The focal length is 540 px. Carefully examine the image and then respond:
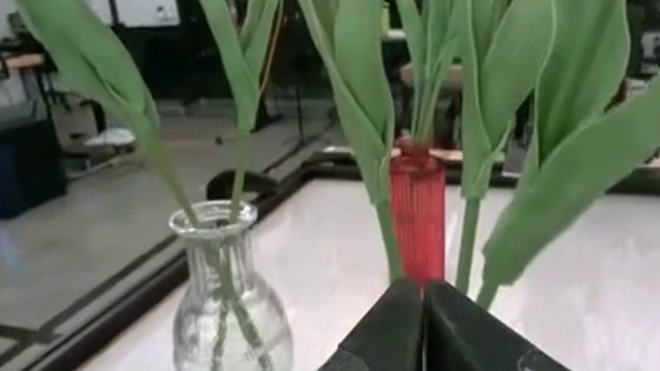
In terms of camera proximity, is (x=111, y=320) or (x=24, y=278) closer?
(x=111, y=320)

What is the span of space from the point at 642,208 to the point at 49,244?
286.4 cm

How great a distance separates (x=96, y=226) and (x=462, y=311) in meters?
3.21

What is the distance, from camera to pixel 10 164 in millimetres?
3196

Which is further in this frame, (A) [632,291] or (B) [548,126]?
(A) [632,291]

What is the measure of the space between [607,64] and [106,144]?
436.5cm

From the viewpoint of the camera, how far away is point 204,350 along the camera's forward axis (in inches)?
12.67

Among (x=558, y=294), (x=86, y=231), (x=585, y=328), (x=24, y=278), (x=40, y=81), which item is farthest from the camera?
(x=40, y=81)

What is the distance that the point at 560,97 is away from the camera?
138 millimetres

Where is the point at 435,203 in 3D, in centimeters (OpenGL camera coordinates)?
(9.2, -1.5, -46.5)

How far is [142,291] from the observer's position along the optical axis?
0.49 m

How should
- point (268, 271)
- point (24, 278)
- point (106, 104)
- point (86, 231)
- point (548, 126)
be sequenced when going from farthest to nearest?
point (86, 231)
point (24, 278)
point (268, 271)
point (106, 104)
point (548, 126)

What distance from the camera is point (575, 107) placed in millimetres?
137

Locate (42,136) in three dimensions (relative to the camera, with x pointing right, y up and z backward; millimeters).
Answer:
(-1716, 291, -3381)

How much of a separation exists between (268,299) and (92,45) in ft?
0.57

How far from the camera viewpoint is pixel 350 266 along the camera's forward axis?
542mm

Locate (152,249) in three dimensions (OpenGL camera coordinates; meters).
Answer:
(-0.854, -0.315, -2.679)

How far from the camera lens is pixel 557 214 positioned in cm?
13.5

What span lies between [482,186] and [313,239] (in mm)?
443

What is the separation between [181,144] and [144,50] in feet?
5.84

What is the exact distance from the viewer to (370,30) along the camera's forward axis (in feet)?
0.55

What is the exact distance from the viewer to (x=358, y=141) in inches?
7.01

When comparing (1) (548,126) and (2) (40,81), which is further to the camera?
(2) (40,81)
